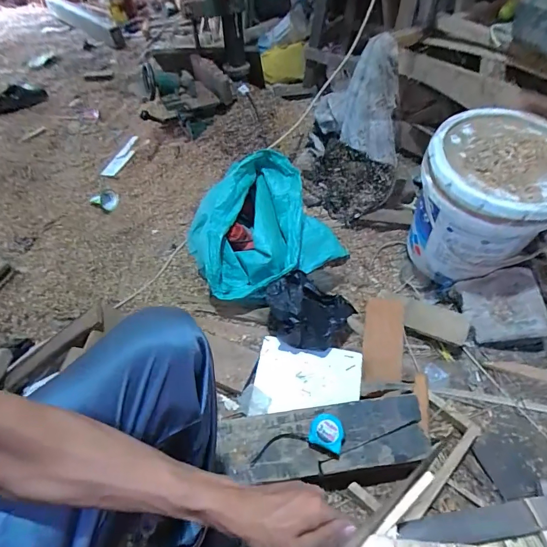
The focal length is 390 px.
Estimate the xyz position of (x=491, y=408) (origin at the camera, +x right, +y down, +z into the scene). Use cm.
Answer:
(46.0, 28.5, 81.5)

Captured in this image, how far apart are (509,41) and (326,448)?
3.237 ft

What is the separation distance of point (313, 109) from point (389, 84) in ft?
1.152

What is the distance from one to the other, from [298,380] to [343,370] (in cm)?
10.0

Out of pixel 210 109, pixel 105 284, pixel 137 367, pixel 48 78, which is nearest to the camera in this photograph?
pixel 137 367

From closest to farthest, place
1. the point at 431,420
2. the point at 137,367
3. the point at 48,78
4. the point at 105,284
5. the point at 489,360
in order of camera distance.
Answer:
1. the point at 137,367
2. the point at 431,420
3. the point at 489,360
4. the point at 105,284
5. the point at 48,78

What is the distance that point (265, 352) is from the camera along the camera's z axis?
0.877m

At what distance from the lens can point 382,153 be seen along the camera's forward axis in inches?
45.20

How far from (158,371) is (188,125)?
119.9 centimetres

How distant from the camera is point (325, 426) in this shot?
26.96 inches

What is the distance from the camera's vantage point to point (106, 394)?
1.257 ft

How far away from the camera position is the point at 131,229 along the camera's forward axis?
122.5 centimetres

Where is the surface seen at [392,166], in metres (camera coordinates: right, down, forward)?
(0.357, -0.322, 1.159)

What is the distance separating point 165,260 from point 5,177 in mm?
774

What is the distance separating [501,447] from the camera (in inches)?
30.48

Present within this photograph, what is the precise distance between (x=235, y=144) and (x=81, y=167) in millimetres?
628

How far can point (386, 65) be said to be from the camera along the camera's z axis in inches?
40.59

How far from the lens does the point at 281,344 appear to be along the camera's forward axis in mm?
881

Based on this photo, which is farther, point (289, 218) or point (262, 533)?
point (289, 218)

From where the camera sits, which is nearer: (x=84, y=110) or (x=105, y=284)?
(x=105, y=284)

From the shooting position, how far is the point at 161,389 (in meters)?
0.401

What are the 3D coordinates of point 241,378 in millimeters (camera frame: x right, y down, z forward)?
(-69, 225, 833)

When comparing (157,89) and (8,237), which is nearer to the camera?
(8,237)
